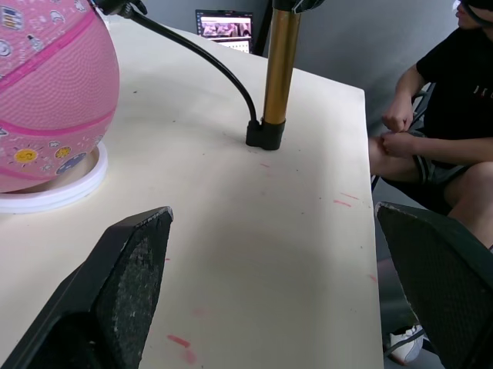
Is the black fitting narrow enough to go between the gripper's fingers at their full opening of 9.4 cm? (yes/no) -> yes
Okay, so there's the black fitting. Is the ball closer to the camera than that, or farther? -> closer
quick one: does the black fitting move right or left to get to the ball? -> left
